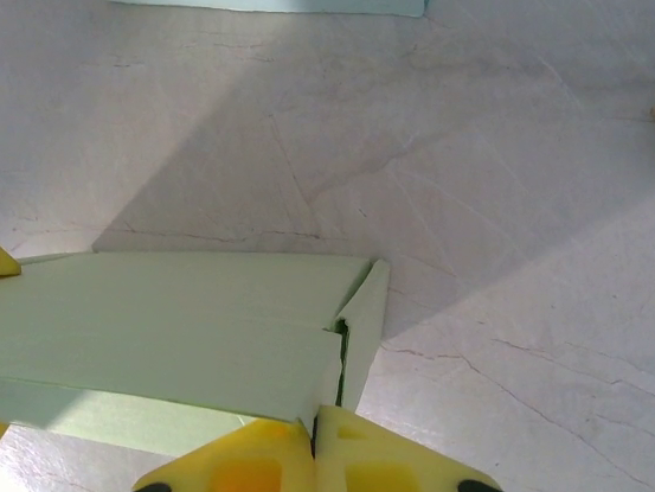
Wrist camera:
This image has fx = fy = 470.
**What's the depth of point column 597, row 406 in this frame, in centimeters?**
That's 19.6 centimeters.

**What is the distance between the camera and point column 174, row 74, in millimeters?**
Approximately 217 millimeters.

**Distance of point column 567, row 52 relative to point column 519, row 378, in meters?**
About 0.132 meters, straight-line.

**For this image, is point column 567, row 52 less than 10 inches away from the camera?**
Yes

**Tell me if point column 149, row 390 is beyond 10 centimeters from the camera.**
No

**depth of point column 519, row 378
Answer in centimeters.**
That's 20.2 centimeters.

